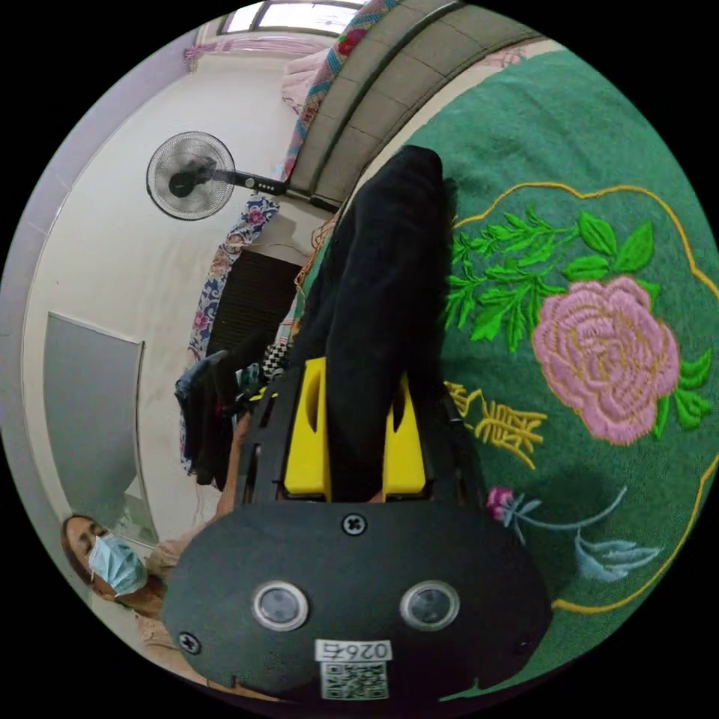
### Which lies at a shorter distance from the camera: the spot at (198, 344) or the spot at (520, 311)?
The spot at (520, 311).

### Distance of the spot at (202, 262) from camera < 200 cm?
Yep.

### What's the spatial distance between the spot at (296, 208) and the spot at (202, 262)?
Roughly 72.1 cm.

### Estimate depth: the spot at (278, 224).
Roughly 113.7 cm.

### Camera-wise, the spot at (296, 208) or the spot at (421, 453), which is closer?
The spot at (421, 453).

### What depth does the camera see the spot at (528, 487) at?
Roughly 6.5 cm.

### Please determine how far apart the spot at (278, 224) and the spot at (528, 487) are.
Roughly 157.1 cm.

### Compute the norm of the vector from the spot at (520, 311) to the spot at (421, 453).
Roughly 8.2 cm.

